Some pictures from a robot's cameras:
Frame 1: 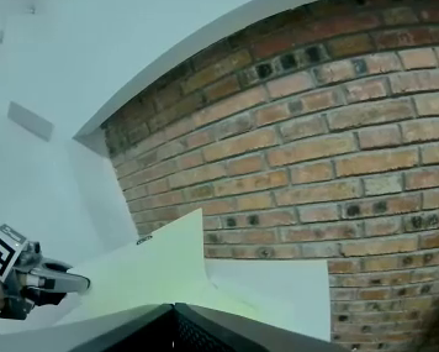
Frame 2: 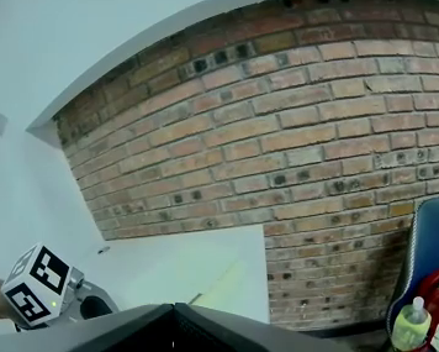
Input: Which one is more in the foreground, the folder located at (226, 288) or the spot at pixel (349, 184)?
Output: folder located at (226, 288)
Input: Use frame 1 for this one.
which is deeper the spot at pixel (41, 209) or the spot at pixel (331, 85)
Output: spot at pixel (41, 209)
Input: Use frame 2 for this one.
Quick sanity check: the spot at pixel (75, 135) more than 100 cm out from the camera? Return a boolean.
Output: False
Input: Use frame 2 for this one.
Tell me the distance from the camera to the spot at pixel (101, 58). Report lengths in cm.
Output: 45.4
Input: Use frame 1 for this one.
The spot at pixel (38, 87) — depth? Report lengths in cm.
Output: 56.3
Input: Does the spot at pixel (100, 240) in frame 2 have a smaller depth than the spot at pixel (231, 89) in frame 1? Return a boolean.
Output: False
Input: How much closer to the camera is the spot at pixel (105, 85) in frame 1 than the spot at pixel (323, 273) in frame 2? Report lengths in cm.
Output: 16.1
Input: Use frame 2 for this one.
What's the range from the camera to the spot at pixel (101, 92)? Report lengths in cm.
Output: 63.2
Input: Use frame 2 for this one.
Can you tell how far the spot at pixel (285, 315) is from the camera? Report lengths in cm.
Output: 77.8
